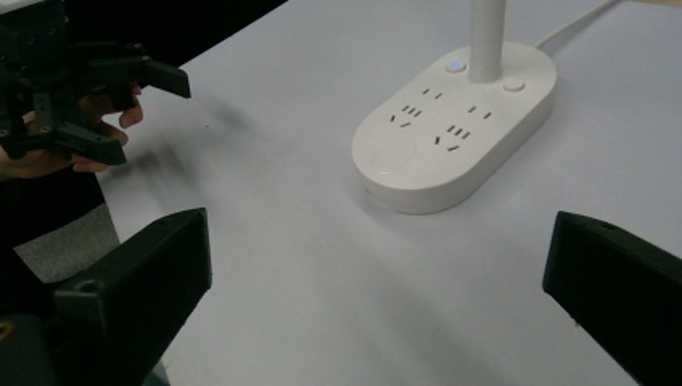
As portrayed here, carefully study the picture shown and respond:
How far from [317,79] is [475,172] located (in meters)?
0.229

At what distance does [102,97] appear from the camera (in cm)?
33.1

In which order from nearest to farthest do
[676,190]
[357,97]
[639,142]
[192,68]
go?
[676,190]
[639,142]
[357,97]
[192,68]

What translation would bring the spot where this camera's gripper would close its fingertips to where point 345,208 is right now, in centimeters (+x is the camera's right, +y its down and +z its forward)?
(-0.5, 0.6, 16.0)

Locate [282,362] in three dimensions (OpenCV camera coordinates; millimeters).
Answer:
(-36, 104, 214)

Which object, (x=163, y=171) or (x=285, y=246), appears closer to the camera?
(x=285, y=246)

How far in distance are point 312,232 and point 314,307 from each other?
5.9cm

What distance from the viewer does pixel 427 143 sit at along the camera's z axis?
24.8 cm

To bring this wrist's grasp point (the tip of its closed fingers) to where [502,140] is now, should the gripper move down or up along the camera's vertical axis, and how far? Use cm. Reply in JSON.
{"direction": "up", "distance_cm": 4.1}

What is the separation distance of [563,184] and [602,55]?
5.79 inches

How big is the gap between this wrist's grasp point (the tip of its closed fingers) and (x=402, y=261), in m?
0.129

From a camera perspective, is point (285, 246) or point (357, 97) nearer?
point (285, 246)

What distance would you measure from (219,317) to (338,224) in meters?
0.107

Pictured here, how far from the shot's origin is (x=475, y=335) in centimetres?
19.3

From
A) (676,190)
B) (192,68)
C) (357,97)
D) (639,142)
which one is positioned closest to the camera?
(676,190)

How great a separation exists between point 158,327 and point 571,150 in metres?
0.273

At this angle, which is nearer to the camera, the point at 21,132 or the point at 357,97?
the point at 21,132

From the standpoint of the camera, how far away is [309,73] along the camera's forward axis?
16.01 inches

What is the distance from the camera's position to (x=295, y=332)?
0.733 ft

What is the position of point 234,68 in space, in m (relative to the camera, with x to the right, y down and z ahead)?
(-0.142, -0.166, 0.465)

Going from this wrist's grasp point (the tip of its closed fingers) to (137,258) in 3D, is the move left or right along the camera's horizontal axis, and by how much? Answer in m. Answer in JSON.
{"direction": "left", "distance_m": 0.048}

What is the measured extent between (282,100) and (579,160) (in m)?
0.285

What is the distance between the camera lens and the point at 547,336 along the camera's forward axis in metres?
0.182

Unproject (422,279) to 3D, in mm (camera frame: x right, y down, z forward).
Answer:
(52, 55, 221)

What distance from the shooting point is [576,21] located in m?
0.322

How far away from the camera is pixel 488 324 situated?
194 mm

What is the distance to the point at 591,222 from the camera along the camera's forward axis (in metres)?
0.081
